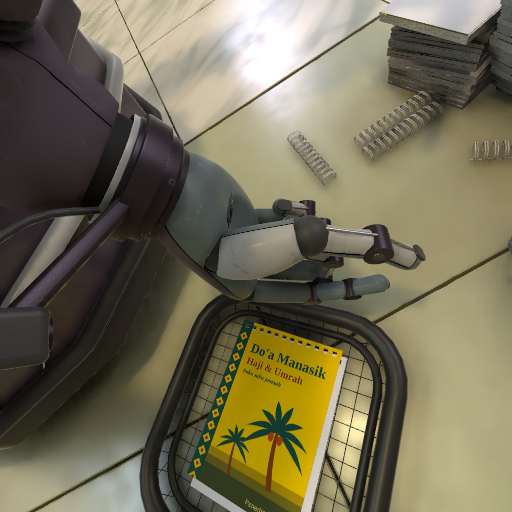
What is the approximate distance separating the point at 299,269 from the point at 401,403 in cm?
13.2

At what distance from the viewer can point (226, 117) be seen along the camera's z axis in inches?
20.16

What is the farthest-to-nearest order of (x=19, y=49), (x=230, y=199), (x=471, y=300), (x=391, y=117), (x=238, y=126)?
(x=238, y=126) > (x=391, y=117) > (x=471, y=300) > (x=230, y=199) > (x=19, y=49)

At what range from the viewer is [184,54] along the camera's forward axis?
65.3cm

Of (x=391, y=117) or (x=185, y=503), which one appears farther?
(x=391, y=117)

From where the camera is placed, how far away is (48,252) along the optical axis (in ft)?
0.789

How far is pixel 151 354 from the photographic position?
368 mm

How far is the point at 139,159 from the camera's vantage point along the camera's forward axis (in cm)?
13.1

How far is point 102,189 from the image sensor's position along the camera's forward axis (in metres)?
0.134

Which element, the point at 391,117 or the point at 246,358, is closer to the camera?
the point at 246,358

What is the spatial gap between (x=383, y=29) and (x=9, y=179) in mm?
552

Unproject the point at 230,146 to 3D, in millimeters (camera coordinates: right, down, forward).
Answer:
(-39, -170, 476)

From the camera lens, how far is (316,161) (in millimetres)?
386

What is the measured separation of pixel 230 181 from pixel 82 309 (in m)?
0.202

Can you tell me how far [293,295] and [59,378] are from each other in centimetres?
23.0

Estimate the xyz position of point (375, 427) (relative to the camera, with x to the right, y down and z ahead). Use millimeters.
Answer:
(99, 142, 255)

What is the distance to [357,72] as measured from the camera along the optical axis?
1.467 feet

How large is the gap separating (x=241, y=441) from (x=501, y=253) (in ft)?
0.964

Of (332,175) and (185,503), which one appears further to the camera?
(332,175)

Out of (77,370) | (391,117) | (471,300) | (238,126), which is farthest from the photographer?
(238,126)

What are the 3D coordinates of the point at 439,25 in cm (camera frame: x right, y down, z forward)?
(18.0, -22.6, 30.1)

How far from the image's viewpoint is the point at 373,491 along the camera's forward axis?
223 millimetres

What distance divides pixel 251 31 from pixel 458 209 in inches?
20.77
